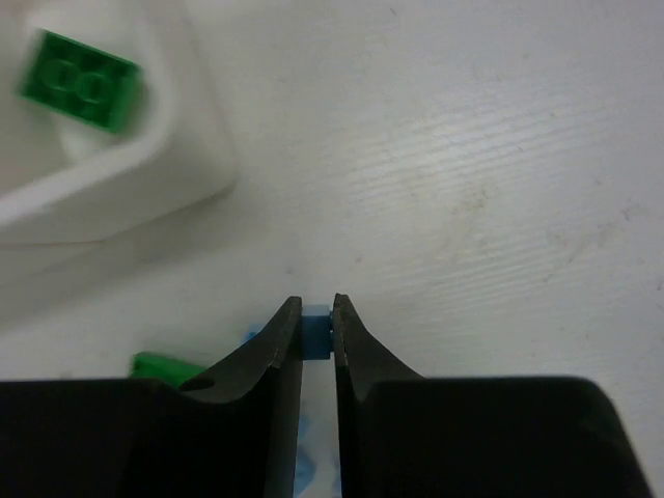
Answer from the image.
How long is the green brick at [81, 82] in reality? Report lengths in mm.
Answer:
47 mm
To pick up the green brick at [81, 82], how wide is it across? Report lengths in mm.
Answer:
31 mm
depth from camera for the green brick at [81, 82]
Report lengths in mm.
Answer:
173 mm
